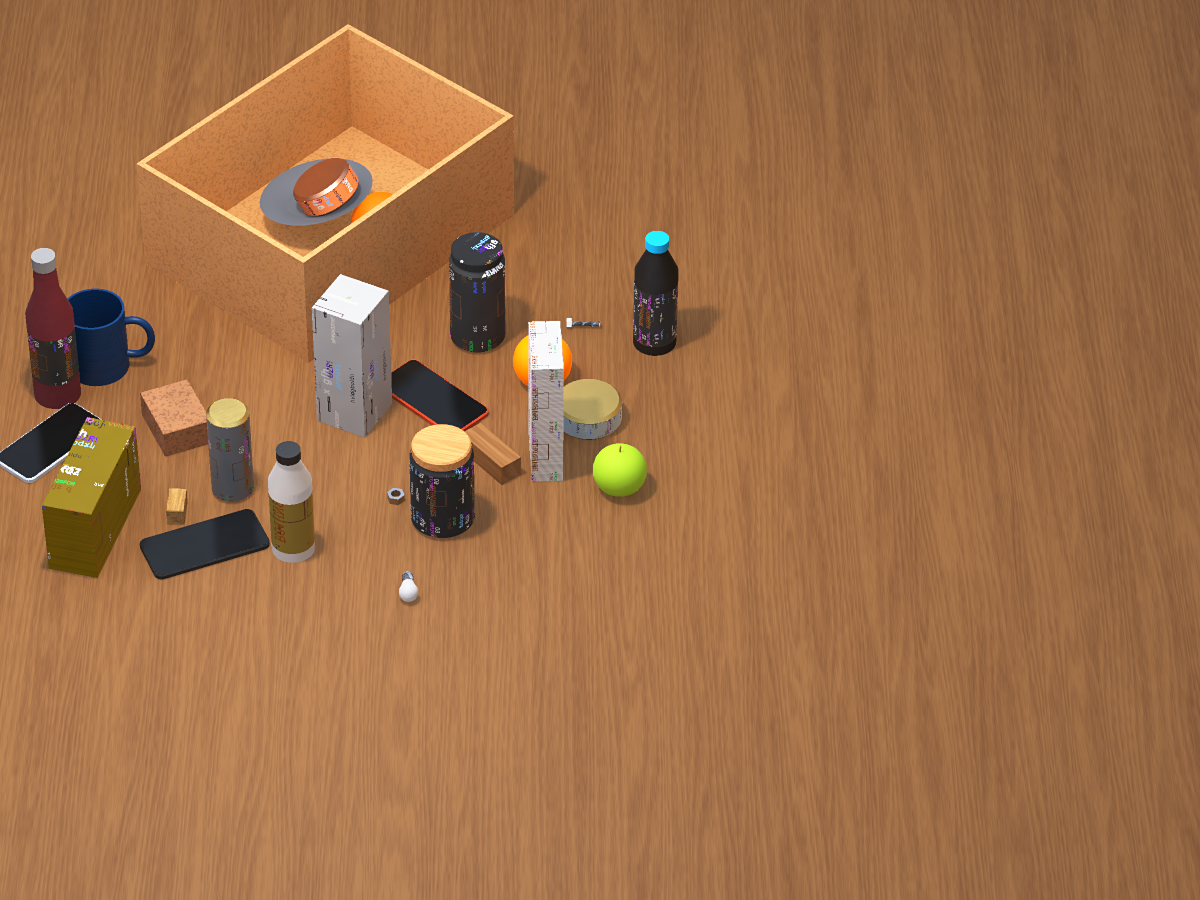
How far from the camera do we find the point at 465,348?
5.325m

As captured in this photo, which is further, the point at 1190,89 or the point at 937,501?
the point at 1190,89

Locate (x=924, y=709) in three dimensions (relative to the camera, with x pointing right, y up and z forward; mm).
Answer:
(385, -308, 4876)

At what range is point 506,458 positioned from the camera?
5142 mm

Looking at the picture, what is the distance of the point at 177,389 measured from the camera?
5215 mm

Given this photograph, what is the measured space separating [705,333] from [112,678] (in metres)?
0.957

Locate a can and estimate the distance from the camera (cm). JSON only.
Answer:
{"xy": [591, 409], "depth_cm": 520.3}

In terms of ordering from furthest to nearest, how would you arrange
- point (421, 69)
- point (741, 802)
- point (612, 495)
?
point (421, 69)
point (612, 495)
point (741, 802)

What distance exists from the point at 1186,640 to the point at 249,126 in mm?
1446

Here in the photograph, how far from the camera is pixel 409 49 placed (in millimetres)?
5802

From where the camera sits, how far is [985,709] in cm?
487.7

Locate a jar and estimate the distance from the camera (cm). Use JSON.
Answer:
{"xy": [477, 292], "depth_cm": 525.5}

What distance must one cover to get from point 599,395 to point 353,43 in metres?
0.678

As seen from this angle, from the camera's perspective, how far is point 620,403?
5215 mm

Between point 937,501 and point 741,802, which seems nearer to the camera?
point 741,802

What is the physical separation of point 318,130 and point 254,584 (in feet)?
2.776

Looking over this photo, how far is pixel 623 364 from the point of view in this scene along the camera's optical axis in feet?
17.450

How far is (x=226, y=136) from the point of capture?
5452 millimetres

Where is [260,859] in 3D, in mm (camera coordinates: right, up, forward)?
(-388, -468, 4691)
